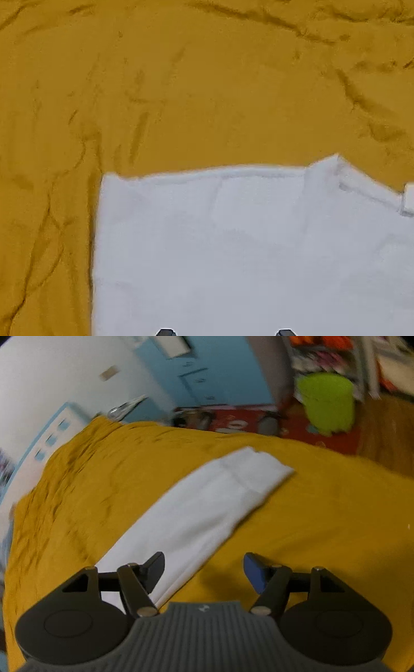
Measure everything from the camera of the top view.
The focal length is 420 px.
Question: Pick the nearer of the white shirt seen at (280, 269) and point (172, 28).
Answer: The white shirt seen at (280, 269)

Question: Pick the nearer of point (238, 52) and point (261, 322).
Answer: Point (261, 322)

Question: Pick the nearer of point (160, 241) and point (289, 98).
Answer: Point (160, 241)

Question: Pick the nearer of point (102, 106) and point (66, 202).
Answer: Point (66, 202)

